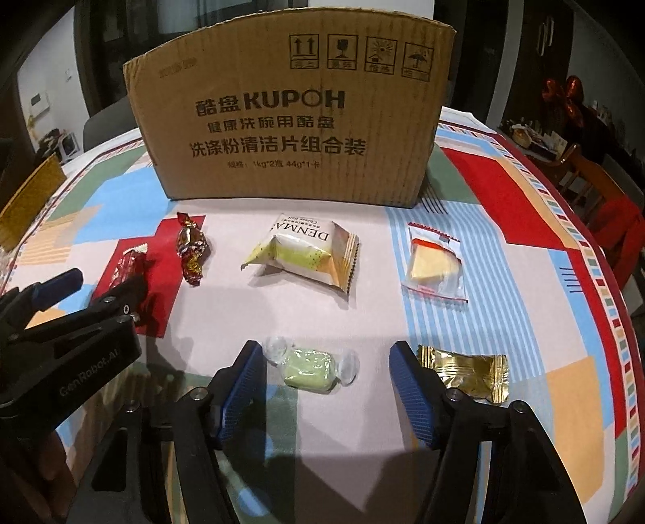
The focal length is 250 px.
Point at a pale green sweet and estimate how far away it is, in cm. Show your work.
Pixel: (310, 370)
Edges: (282, 364), (335, 374)
Size in the image = sqrt((335 - 282)^2 + (374 - 364)^2) = 54 px
Actual size ≈ 2.6 cm
Depth = focal length * actual size / size in the image = 250 * 2.6 / 54 = 12.0 cm
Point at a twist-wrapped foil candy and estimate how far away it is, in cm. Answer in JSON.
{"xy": [191, 241], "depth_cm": 14.8}
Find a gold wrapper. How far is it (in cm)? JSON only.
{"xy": [482, 377], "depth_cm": 10.7}
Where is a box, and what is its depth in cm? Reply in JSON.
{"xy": [321, 102], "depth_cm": 12.6}
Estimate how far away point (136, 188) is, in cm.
23.2
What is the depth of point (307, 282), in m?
0.150
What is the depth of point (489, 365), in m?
0.110
